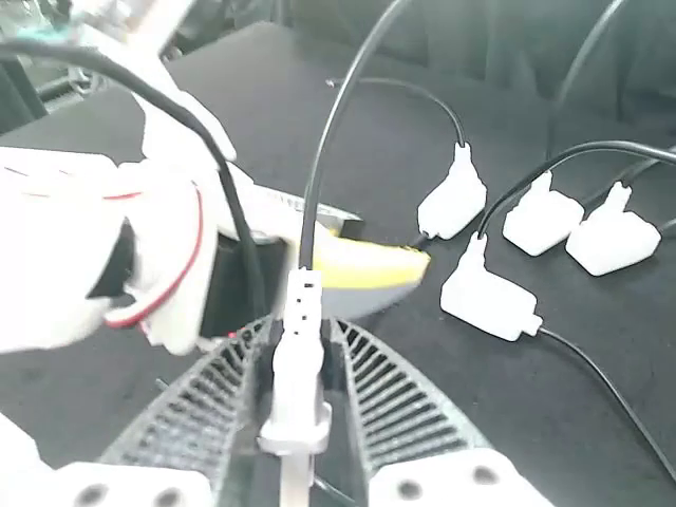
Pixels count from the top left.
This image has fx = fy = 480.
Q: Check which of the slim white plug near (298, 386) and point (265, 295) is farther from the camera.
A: point (265, 295)
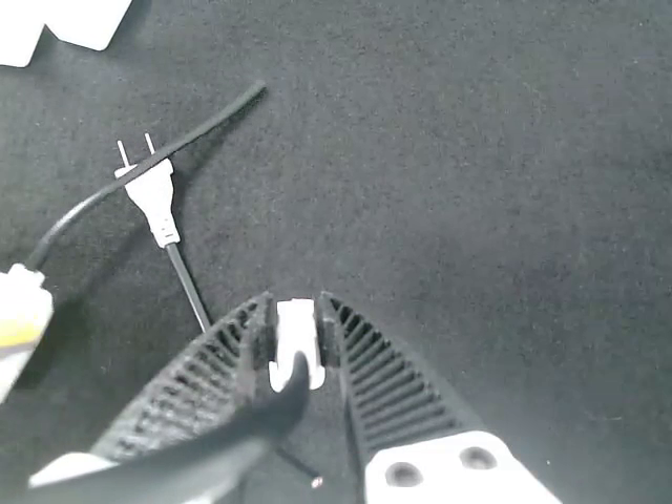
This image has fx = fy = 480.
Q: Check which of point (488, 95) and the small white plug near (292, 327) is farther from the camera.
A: point (488, 95)
